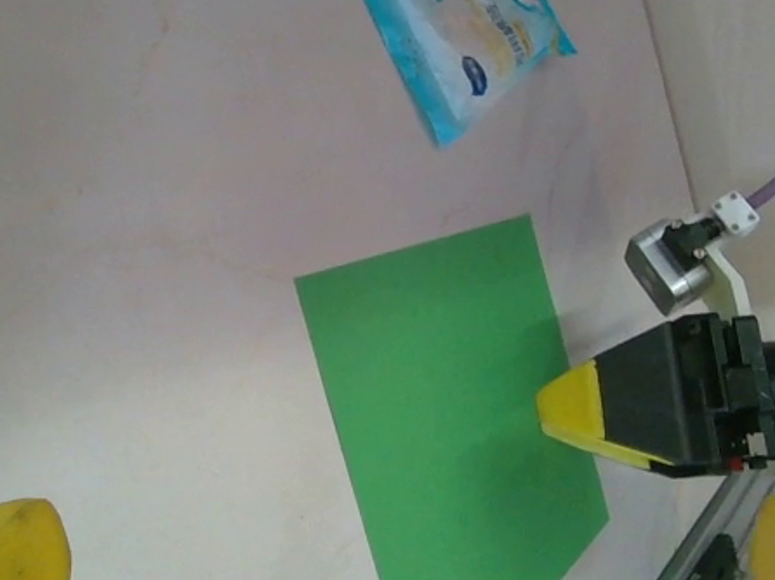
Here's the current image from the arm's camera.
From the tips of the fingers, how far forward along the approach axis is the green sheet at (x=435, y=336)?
21.3 centimetres
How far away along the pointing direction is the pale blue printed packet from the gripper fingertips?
33.4 centimetres
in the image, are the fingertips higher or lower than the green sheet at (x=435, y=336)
lower
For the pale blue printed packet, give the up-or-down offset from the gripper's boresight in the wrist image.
up 3.8 centimetres
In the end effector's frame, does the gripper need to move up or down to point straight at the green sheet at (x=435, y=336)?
down
